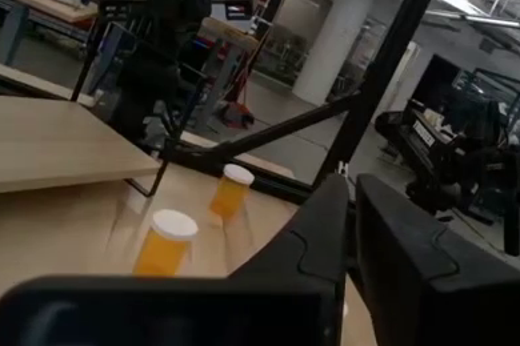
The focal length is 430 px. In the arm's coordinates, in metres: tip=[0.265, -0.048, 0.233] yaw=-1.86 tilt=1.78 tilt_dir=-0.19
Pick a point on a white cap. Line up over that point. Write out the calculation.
White cap: at (172, 224)
Where the gripper would land: below the image
Error right in the image ≈ -0.084 m
Error up in the image ≈ 0.294 m
Image right, in the arm's axes = (cos(yaw), sin(yaw)) = (cos(-1.86), sin(-1.86)) = (-0.285, -0.958)
Image up, in the arm's axes = (-sin(yaw), cos(yaw)) = (0.958, -0.285)
Move = error right * image right + error up * image up = -0.084 * (-0.285, -0.958) + 0.294 * (0.958, -0.285) = (0.306, -0.003) m
New position = tip + move = (0.265, -0.048) + (0.306, -0.003) = (0.571, -0.051) m
Length of the move = sqrt(0.306^2 + (-0.003)^2) = 0.306 m
Already lined up (within 0.02 m)? 0.306 >= 0.02, so no
